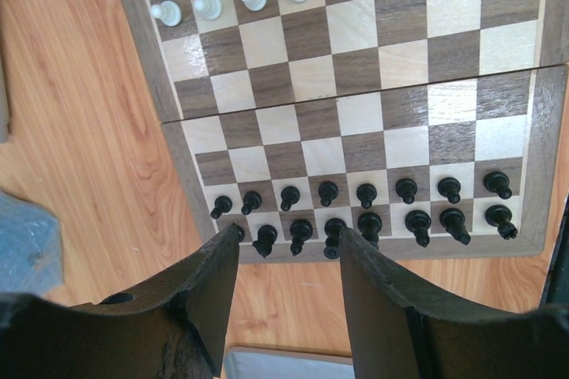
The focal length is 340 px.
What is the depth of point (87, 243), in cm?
39.6
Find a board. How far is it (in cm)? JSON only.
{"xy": [466, 128], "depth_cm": 23.4}
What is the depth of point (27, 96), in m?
0.325
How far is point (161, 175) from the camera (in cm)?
33.5
